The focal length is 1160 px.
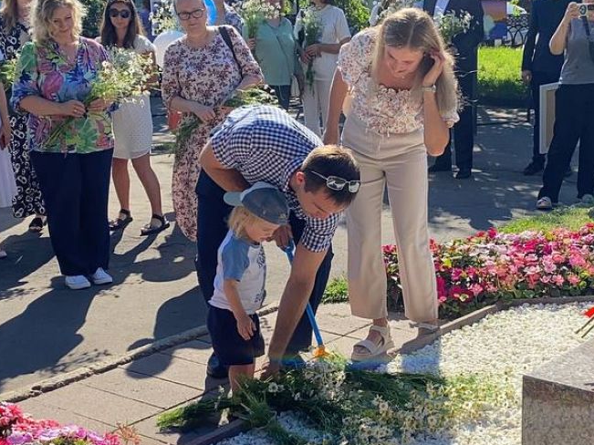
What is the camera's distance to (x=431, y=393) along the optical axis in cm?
477

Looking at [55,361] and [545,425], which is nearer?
[545,425]

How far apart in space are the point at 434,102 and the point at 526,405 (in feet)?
6.94

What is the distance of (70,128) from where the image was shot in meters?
7.12

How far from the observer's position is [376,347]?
5.57 metres

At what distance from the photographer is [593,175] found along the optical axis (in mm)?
9416

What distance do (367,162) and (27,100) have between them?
257 centimetres

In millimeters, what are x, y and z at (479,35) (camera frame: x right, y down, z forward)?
(1714, -1764, 10795)

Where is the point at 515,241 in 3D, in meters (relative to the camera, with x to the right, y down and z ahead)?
(1.38, 0.12, 7.23)

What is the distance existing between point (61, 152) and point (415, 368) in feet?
9.45

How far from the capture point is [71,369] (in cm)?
569

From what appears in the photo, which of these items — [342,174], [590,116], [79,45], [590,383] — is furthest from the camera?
[590,116]

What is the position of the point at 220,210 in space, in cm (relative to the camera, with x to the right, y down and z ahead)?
(-33, -5, 512)

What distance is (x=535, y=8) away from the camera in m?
10.4

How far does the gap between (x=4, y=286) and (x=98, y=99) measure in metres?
1.30

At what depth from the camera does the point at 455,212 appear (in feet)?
30.4

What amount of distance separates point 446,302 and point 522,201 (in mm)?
3554

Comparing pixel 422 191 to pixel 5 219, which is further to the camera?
pixel 5 219

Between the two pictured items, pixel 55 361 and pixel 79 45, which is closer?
pixel 55 361

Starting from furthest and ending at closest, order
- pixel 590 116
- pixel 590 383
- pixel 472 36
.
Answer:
pixel 472 36 → pixel 590 116 → pixel 590 383

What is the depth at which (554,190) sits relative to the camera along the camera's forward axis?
937 cm

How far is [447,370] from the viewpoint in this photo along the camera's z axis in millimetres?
5270

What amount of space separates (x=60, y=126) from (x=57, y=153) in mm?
169
